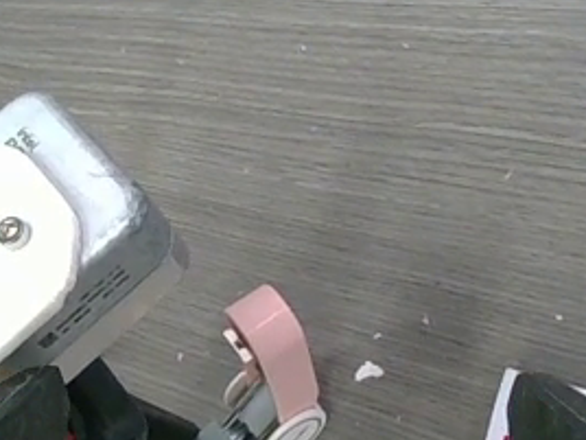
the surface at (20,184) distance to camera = 5.7 inches
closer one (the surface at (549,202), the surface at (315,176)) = the surface at (549,202)
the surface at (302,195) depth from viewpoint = 12.9 inches
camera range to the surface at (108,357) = 14.1 inches
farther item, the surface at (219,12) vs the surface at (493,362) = the surface at (219,12)
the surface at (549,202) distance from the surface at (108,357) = 7.5 inches
